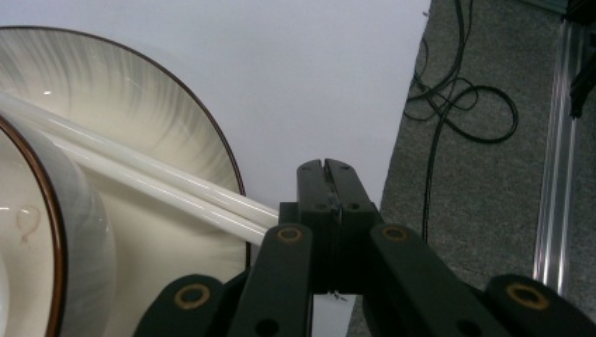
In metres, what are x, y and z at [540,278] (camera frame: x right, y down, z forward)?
(0.657, 0.300, 0.819)

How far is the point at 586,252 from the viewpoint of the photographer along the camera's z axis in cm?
84.7

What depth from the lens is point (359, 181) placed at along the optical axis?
9.2 centimetres

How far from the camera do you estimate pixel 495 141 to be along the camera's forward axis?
0.90 m

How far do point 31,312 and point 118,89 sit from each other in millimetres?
95

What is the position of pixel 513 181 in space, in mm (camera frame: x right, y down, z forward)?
(623, 40, 872)

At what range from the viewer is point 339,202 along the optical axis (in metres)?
0.08

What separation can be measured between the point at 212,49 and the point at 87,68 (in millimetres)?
60

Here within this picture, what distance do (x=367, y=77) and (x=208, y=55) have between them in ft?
0.29

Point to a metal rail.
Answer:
(554, 174)

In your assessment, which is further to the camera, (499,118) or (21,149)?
(499,118)

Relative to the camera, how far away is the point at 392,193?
830 millimetres

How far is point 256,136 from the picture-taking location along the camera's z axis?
157mm

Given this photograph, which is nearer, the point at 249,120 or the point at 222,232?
the point at 222,232

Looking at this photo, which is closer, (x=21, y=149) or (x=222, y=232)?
(x=21, y=149)

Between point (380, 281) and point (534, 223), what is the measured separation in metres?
1.03

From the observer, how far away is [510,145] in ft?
2.94

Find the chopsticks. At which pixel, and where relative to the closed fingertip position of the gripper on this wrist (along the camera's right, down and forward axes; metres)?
[139, 172], offset (-0.072, -0.005, 0.010)

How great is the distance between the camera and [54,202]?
0.230ft
